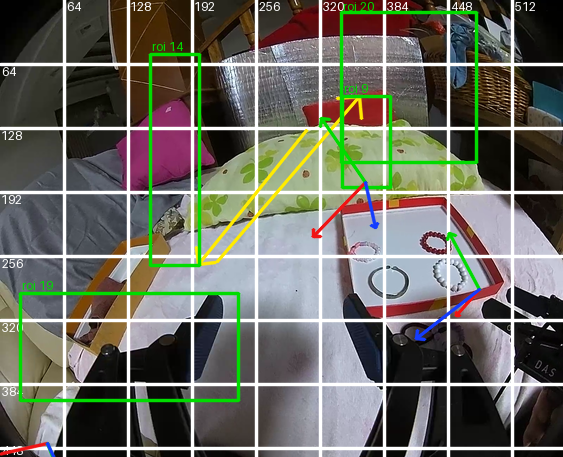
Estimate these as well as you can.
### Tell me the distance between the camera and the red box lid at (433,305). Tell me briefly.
Depth: 233 millimeters.

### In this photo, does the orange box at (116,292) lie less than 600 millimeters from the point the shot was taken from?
yep

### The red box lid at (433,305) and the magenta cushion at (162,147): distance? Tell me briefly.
Somewhere around 917 millimeters.

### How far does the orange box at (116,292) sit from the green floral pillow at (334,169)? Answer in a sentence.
They're about 592 millimeters apart.

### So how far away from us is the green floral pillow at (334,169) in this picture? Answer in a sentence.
It's roughly 486 millimeters from the lens.

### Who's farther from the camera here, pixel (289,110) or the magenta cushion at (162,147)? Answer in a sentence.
Pixel (289,110) is the farther one.

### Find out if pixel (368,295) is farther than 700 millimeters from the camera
nope

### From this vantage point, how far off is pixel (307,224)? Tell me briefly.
Somewhere near 487 millimeters.

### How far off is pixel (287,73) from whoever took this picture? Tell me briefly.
778 millimeters or so.

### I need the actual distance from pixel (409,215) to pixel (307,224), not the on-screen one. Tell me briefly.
About 235 millimeters apart.

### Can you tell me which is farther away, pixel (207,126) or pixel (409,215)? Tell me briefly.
pixel (207,126)

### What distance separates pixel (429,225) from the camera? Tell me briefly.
Close to 373 millimeters.

